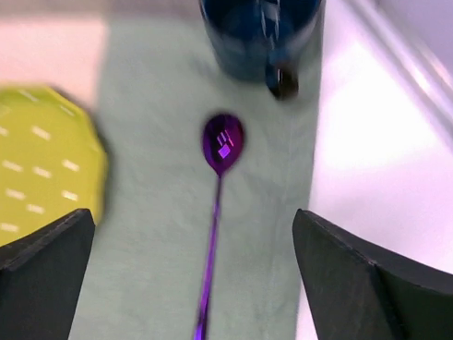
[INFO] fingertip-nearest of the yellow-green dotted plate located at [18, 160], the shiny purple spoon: the shiny purple spoon
